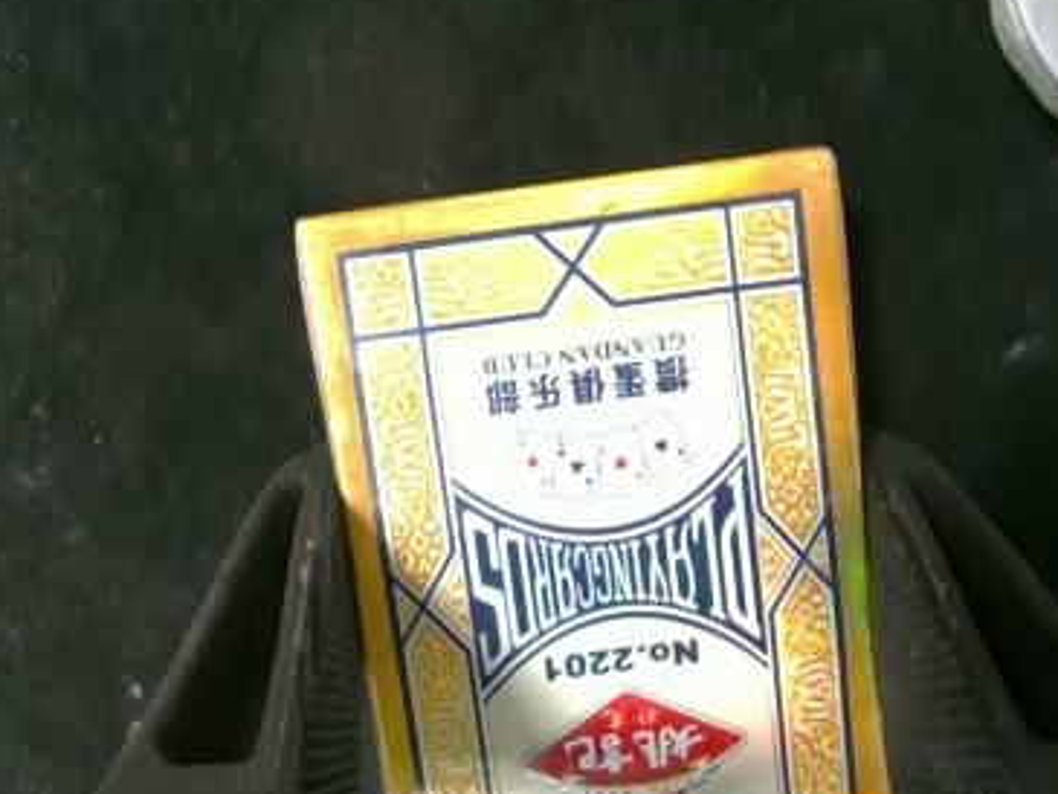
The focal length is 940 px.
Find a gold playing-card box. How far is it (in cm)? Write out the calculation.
Pixel: (586, 352)
Opposite edges: (362, 612), (862, 544)
Apparent span = √((862 - 362)² + (612 - 544)²) = 505 px
Actual span ≈ 6.2 cm
Depth = focal length × actual span / apparent span = 940 × 6.2 / 505 = 11.5 cm
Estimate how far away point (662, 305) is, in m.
0.109
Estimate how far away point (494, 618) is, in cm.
11.5
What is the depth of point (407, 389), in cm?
11.1
